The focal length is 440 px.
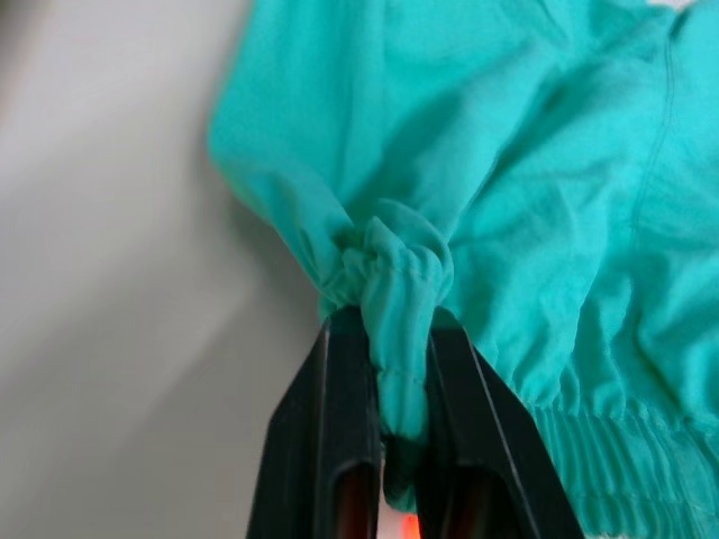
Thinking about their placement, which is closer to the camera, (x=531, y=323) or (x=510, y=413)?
(x=510, y=413)

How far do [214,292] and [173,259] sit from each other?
16mm

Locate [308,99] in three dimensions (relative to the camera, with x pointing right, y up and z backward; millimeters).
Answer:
(-16, 54, -140)

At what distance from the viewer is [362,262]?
0.082 m

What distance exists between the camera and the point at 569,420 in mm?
113

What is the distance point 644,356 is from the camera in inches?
5.11

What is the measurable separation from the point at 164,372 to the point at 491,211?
4.02 inches

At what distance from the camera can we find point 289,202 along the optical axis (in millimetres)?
112

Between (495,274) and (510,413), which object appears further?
(495,274)

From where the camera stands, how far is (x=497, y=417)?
6.0 cm

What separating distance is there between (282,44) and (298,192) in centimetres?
6.2

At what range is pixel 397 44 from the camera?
14.7cm

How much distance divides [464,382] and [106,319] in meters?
0.102

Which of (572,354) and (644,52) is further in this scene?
(644,52)

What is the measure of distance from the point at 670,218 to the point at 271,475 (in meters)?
0.173

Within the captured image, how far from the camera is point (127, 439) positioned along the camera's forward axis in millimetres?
109

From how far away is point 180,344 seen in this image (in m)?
0.122

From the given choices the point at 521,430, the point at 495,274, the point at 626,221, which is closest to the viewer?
the point at 521,430

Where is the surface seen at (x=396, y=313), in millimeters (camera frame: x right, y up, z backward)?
(6, -7, -70)

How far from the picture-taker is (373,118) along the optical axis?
138 millimetres

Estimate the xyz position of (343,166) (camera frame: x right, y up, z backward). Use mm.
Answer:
(-4, 30, -131)

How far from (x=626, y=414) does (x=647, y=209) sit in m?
0.084

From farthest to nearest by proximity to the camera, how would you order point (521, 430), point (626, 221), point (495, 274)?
1. point (626, 221)
2. point (495, 274)
3. point (521, 430)
